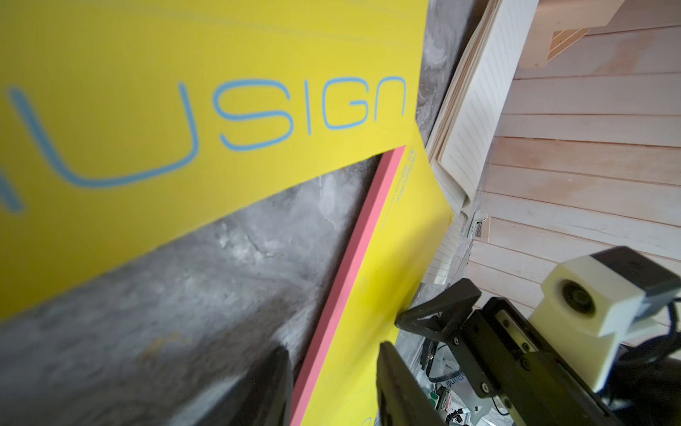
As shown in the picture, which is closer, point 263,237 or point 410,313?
point 263,237

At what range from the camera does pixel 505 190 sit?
627 mm

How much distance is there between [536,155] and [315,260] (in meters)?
0.70

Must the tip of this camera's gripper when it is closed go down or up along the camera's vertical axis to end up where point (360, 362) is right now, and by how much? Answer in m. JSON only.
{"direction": "down", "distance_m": 0.045}

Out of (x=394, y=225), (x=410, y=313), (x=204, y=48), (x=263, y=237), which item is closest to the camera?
(x=204, y=48)

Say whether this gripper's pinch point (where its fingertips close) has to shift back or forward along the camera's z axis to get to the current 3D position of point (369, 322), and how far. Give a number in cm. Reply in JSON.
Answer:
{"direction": "forward", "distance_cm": 6.3}

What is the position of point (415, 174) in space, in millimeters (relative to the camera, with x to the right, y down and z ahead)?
(48, -24, 142)

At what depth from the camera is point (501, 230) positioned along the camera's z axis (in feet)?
2.17

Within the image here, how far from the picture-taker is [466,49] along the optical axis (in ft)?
0.57

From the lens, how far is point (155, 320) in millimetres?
54

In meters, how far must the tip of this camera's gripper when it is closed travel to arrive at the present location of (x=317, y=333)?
0.02

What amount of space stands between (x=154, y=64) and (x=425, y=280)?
0.28 m

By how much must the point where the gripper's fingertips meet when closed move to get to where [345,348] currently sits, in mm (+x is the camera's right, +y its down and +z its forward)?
(7, 21, 44)

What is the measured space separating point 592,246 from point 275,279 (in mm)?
785

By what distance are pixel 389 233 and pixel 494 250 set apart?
698 millimetres

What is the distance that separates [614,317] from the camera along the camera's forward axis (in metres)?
0.12

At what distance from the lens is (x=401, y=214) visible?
0.15 metres

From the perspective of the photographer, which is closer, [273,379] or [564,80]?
[273,379]

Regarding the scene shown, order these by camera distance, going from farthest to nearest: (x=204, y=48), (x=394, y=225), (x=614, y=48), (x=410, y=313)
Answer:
(x=614, y=48)
(x=410, y=313)
(x=394, y=225)
(x=204, y=48)

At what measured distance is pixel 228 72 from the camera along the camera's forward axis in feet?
0.15

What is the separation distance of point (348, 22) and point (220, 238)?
64 mm

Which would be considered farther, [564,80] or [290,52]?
[564,80]

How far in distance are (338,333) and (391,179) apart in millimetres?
79

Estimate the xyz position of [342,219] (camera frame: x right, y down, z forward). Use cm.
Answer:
(0.4, 0.1, 10.6)

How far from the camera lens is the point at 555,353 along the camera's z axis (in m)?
0.17

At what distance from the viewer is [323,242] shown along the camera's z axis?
99mm

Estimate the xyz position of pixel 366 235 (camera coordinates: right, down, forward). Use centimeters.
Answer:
(1.5, 0.8, 11.2)
